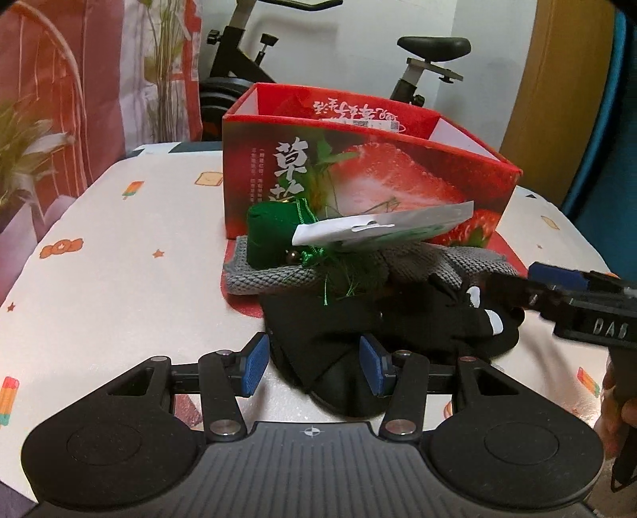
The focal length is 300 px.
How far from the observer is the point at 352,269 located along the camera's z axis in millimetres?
233

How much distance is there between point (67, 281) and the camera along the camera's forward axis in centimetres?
21.6

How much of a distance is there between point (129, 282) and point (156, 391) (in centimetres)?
20.4

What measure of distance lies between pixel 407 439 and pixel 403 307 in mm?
163

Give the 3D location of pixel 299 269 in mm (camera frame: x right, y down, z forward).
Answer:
(-10, 1, 227)

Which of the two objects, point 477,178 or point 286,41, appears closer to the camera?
point 477,178

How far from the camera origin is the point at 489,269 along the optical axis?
0.250m

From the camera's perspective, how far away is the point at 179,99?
0.579 m

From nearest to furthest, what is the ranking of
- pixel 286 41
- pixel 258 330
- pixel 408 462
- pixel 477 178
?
pixel 408 462
pixel 258 330
pixel 477 178
pixel 286 41

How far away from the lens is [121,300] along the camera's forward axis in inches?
8.49

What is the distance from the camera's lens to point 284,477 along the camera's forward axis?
4.4cm

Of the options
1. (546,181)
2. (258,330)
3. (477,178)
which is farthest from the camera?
(546,181)

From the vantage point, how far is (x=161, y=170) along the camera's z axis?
1.298ft

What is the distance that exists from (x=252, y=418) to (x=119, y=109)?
0.510 meters

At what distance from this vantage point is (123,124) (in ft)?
1.315

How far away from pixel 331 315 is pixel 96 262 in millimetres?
237

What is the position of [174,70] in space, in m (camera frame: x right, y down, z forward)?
(-0.316, -0.452, 0.518)

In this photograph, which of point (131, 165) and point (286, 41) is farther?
point (286, 41)

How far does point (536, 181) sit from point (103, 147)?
105.2cm

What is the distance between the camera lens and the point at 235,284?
21.5 cm

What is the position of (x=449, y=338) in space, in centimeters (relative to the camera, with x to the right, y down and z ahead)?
(9.8, 5.1, 19.4)

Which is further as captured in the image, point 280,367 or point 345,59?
point 345,59

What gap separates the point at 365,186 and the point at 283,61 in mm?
1010
